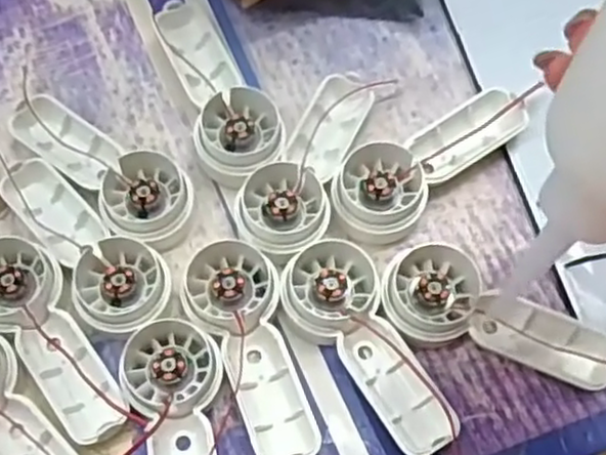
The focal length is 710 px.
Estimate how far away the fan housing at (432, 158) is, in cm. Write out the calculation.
Endpoints: (364, 243), (532, 90)
Physical size ≈ 11.9 cm
Size in pixels = √((532 − 364)² + (243 − 90)²) = 227 px
Depth = focal length × physical size / size in pixels = 710 × 11.9 / 227 = 37.2 cm
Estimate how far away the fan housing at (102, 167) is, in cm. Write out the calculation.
Endpoints: (10, 122), (193, 218)
Physical size ≈ 10.9 cm
Size in pixels = √((193 − 10)² + (218 − 122)²) = 207 px
Depth = focal length × physical size / size in pixels = 710 × 10.9 / 207 = 37.4 cm
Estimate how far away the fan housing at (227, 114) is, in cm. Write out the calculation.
Endpoints: (154, 15), (266, 164)
Physical size ≈ 10.2 cm
Size in pixels = √((266 − 154)² + (164 − 15)²) = 186 px
Depth = focal length × physical size / size in pixels = 710 × 10.2 / 186 = 38.9 cm
